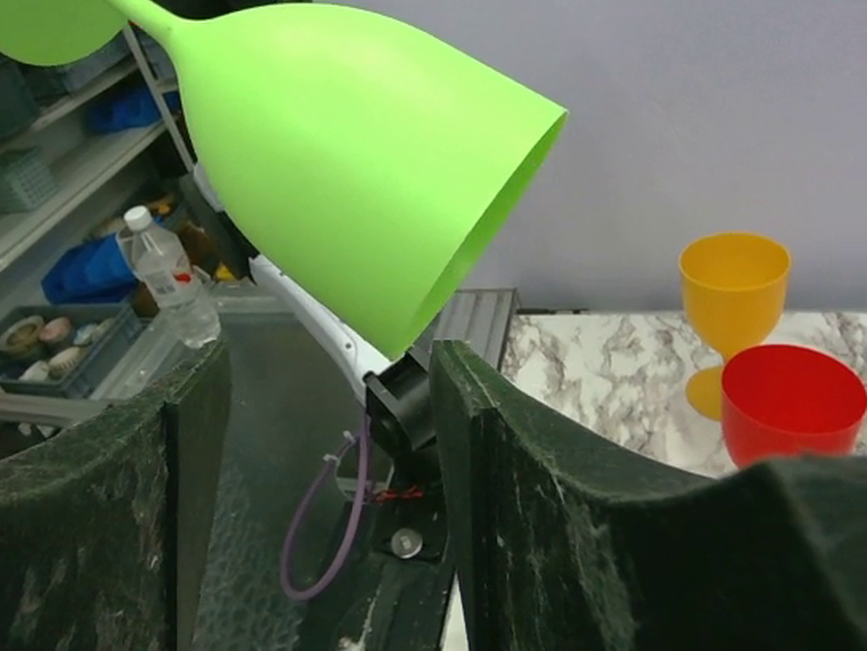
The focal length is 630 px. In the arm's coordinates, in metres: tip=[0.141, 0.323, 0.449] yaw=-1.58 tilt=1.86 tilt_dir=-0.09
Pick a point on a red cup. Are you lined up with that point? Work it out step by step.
Red cup: pixel (794, 399)
Going straight down, the gripper lands: below the picture
Gap right in the picture ≈ 0.254 m
Gap up in the picture ≈ 0.203 m
Picture right, in the arm's axes = (cos(yaw), sin(yaw)) = (cos(-1.58), sin(-1.58)) = (-0.009, -1.000)
Picture up, in the arm's axes = (-sin(yaw), cos(yaw)) = (1.000, -0.009)
Move = gap right × picture right + gap up × picture up = 0.254 × (-0.009, -1.000) + 0.203 × (1.000, -0.009) = (0.201, -0.256) m
Goal = tip + move = (0.141, 0.323) + (0.201, -0.256) = (0.342, 0.067) m
Distance to move = √(0.201² + (-0.256)²) = 0.325 m
Lined up (within 0.02 m)? 0.325 ≥ 0.02, so no
